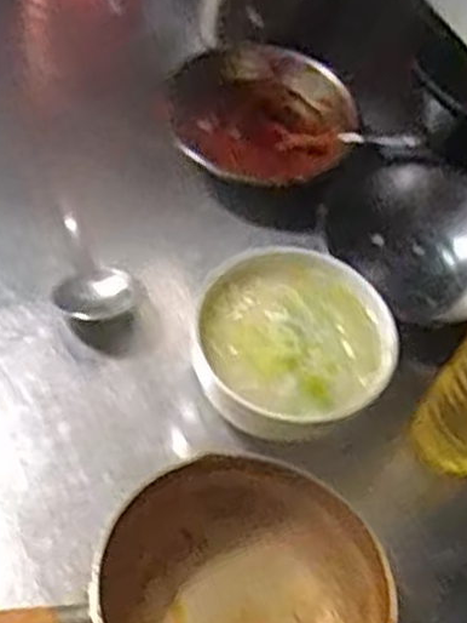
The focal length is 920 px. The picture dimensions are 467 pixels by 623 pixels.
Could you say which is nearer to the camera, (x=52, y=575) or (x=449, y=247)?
(x=52, y=575)

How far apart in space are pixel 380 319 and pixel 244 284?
4.04 inches

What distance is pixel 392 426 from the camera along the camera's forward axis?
71.5 cm

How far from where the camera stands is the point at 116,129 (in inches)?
31.76

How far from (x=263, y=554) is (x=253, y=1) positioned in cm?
51.5

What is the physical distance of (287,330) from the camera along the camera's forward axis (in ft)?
2.239

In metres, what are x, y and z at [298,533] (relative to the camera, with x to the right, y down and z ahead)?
(0.045, 0.152, 0.620)

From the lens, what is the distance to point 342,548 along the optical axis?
2.012 ft

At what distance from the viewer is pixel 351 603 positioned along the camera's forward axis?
1.981ft

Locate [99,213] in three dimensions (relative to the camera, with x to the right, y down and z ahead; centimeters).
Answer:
(-11.2, -7.9, 78.1)

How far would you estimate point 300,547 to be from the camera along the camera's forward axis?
618 mm

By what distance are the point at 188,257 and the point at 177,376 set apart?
4.71 inches

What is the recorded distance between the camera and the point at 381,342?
2.235 ft

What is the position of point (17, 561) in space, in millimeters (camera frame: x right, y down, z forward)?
(-150, 173, 613)

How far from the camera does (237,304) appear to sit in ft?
2.246

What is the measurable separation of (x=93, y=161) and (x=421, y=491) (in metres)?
0.382

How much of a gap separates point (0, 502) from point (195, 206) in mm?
306

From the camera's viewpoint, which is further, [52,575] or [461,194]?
[461,194]

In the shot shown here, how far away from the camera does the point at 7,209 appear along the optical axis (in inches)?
30.51

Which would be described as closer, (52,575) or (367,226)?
(52,575)

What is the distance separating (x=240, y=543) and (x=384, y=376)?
0.159m
